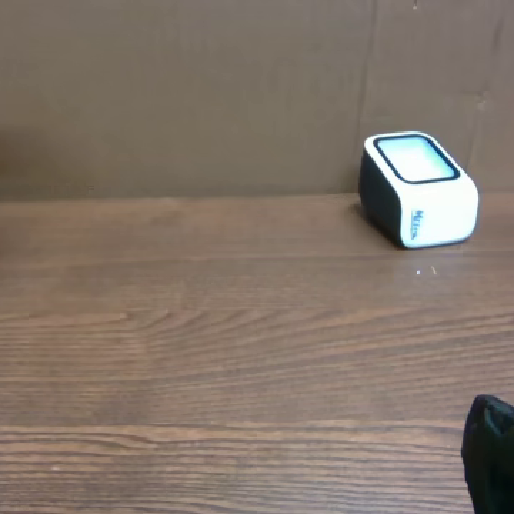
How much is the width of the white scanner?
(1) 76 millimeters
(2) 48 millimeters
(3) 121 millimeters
3

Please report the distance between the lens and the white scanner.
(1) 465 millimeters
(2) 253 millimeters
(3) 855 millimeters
1

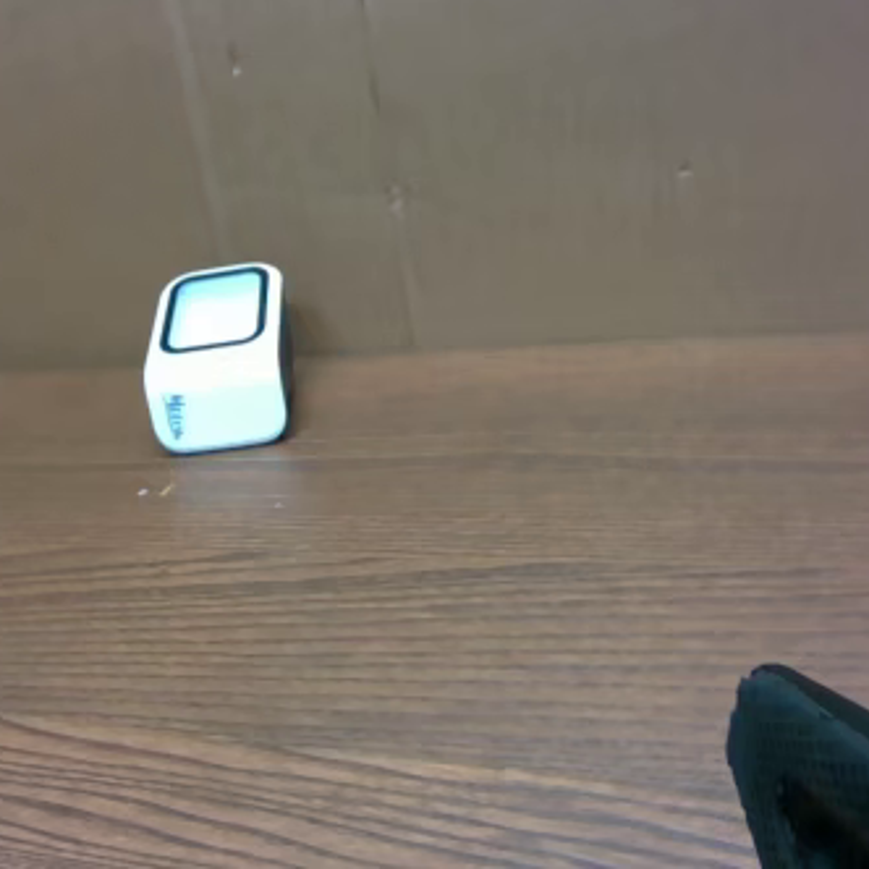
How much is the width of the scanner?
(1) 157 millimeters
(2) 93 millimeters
2

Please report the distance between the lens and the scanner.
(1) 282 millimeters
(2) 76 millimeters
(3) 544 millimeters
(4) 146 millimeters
3

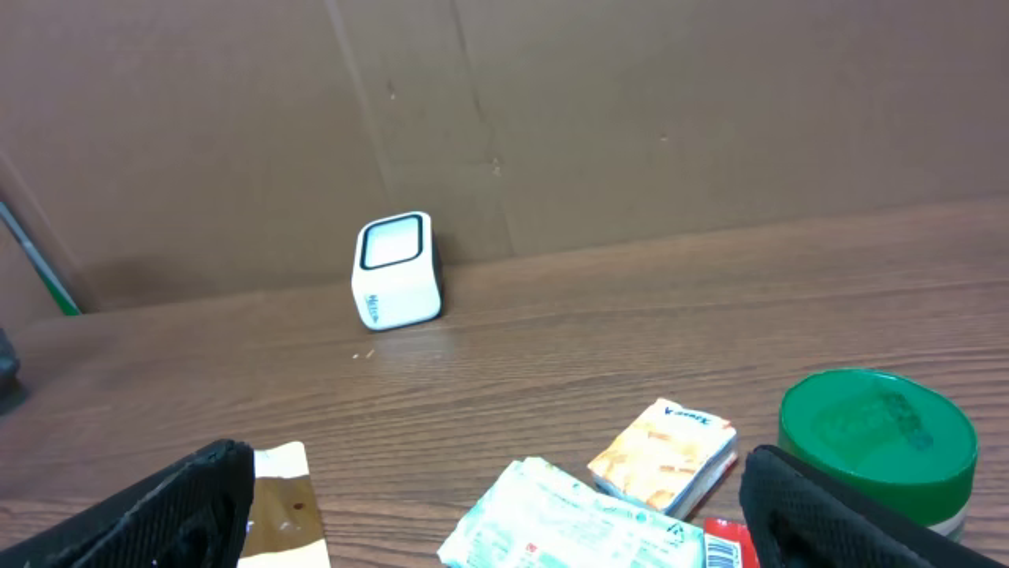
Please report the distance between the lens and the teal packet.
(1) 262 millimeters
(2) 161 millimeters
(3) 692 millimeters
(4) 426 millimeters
1

